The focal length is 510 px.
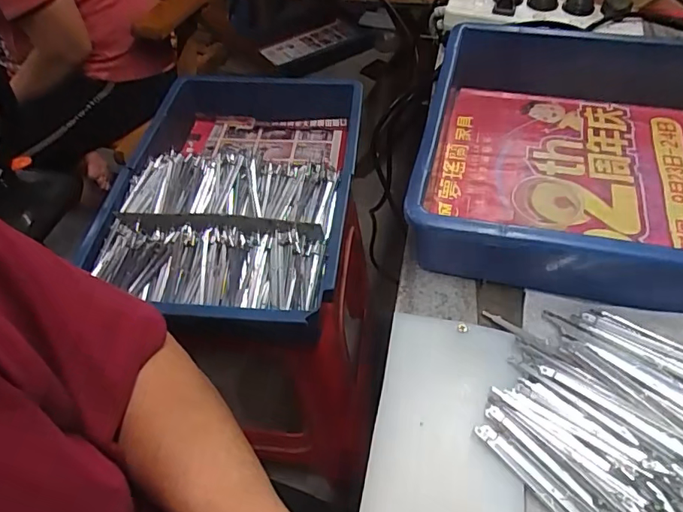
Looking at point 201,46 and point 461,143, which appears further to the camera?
point 201,46

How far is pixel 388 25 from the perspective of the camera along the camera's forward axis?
1650 mm

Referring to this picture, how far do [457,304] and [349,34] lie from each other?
156.0 cm

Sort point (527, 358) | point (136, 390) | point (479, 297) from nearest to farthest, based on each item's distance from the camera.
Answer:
point (136, 390), point (527, 358), point (479, 297)

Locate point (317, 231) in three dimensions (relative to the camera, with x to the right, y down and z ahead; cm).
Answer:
(-2.7, -2.7, 56.6)

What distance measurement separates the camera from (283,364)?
664mm

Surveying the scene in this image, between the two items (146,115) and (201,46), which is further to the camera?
(201,46)

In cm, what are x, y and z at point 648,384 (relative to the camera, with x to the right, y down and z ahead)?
(19.3, 8.0, 32.1)

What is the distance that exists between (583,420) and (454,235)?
0.465 feet

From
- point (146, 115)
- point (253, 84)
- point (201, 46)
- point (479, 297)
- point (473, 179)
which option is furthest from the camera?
point (201, 46)

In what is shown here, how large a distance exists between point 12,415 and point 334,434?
1.669 feet

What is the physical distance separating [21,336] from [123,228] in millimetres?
366

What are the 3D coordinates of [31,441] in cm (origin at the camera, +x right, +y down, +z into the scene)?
(-12.8, 7.6, 21.0)

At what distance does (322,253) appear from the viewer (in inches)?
21.89

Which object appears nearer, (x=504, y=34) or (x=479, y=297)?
(x=479, y=297)

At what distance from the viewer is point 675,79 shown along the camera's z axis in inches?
19.60

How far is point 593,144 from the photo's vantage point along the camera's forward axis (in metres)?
0.491

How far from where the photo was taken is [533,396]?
0.331 m

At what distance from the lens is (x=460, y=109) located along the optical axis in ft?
1.779

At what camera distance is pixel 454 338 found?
365 mm

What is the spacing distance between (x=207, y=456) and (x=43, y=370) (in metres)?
0.098

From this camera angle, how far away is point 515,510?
0.298 meters

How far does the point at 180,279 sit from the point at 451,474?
14.06 inches
